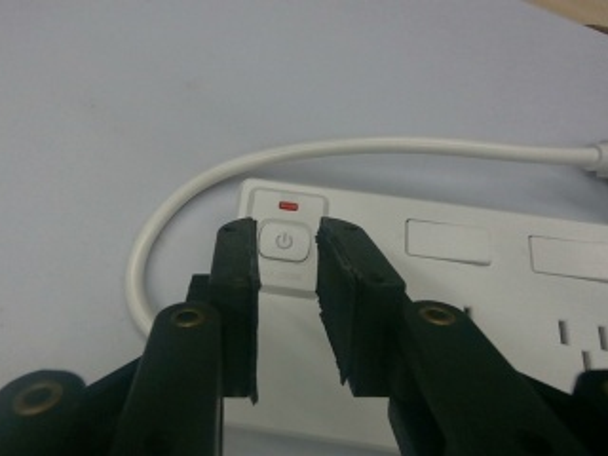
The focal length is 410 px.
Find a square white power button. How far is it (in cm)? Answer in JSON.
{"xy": [285, 240], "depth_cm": 14.5}
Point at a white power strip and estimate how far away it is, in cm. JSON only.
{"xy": [546, 278], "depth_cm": 14.2}
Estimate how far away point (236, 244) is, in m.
0.092
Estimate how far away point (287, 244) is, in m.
0.145
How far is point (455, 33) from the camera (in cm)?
21.7
